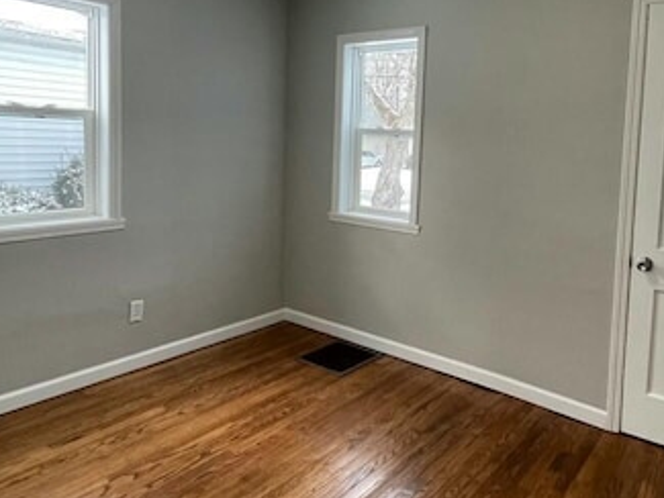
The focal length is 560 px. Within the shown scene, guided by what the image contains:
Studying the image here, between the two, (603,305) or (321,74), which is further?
(321,74)

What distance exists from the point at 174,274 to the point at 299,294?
939mm

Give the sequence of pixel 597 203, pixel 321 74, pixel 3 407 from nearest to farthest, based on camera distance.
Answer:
1. pixel 597 203
2. pixel 3 407
3. pixel 321 74

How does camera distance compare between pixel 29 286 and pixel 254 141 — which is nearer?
pixel 29 286

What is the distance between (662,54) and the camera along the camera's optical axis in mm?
2237

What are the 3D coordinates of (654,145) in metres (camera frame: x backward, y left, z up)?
(-2.32, -1.48, 0.47)

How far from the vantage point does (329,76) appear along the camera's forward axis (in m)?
3.75

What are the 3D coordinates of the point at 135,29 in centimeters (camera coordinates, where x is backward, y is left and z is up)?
(-319, 105, 123)

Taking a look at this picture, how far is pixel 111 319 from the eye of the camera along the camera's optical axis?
11.2 ft

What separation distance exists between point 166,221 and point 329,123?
1.20 meters

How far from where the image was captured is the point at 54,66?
3.02 m

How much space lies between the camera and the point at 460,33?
2.98 meters

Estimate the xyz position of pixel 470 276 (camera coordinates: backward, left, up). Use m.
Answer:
(-3.18, -0.81, -0.15)

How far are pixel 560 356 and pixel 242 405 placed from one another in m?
1.65

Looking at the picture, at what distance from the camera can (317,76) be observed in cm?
382

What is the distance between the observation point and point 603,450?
8.36ft

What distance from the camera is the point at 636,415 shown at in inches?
102

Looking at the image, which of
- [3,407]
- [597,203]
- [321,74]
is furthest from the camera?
[321,74]

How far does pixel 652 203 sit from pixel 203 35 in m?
2.73

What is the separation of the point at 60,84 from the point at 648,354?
320 cm

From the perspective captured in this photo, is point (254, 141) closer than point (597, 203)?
No

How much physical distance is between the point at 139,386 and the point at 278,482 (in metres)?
1.22

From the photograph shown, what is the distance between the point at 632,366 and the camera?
2569 mm
